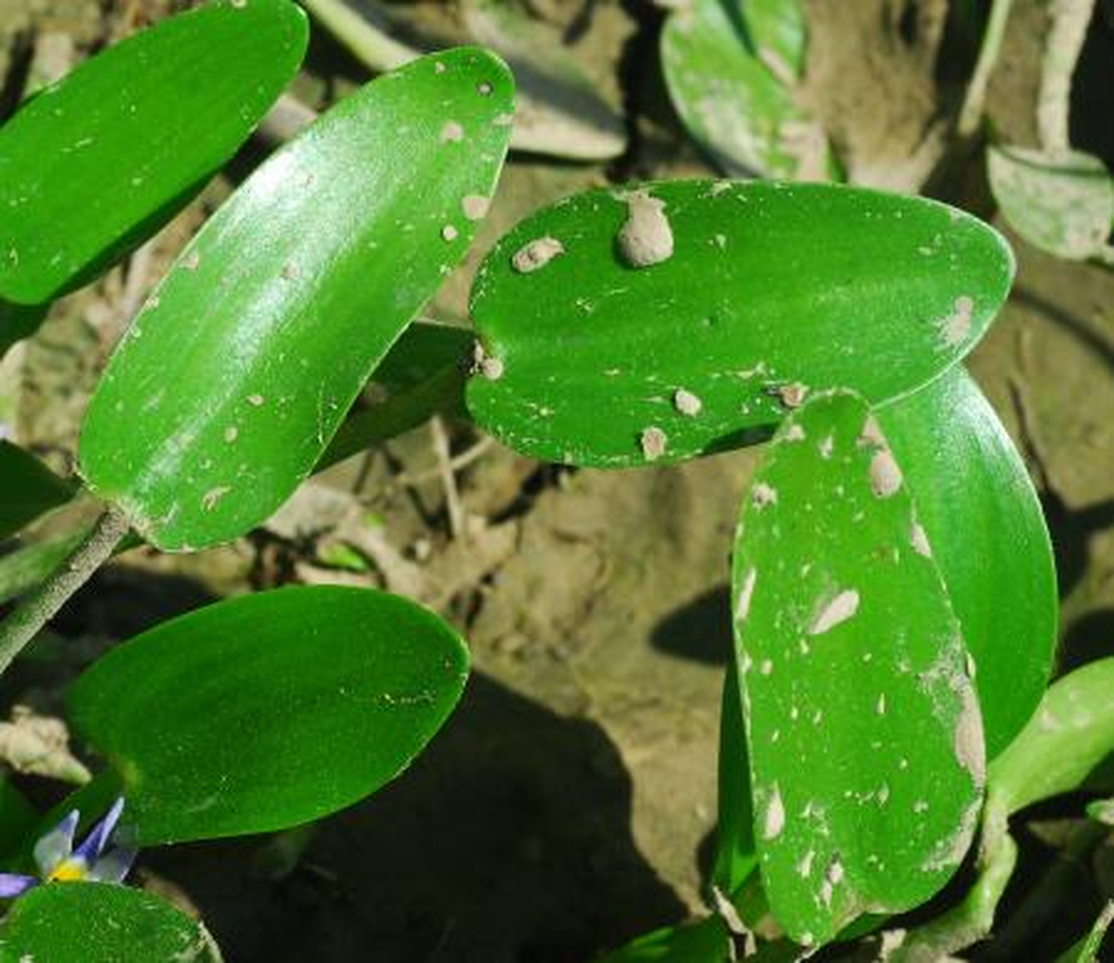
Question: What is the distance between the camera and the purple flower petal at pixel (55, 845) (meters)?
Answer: 0.220 m

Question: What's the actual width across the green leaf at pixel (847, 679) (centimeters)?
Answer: 1.7 cm

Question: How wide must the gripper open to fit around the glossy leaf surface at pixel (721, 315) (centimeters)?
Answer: 2.1 cm

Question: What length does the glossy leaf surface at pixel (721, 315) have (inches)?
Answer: 1.7 in

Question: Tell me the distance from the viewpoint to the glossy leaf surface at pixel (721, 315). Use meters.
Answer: 0.210 m

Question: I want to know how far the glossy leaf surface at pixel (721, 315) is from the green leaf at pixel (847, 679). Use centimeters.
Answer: 3.1 cm

